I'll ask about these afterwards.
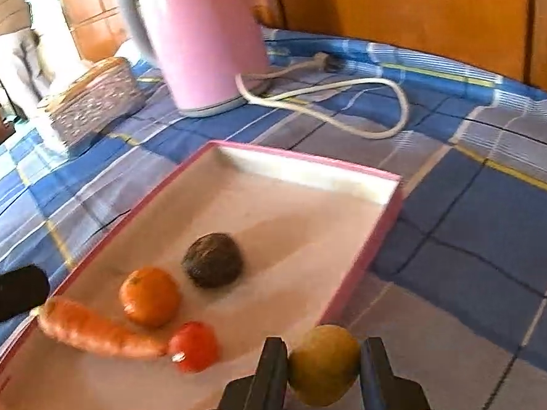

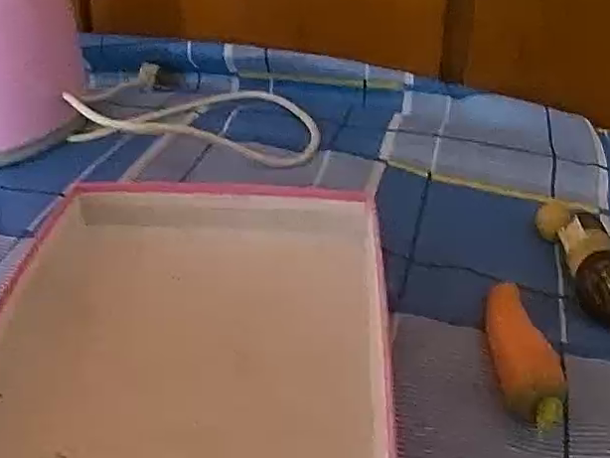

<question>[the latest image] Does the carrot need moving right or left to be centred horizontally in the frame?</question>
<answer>Left.</answer>
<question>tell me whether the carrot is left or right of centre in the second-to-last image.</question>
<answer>Left.</answer>
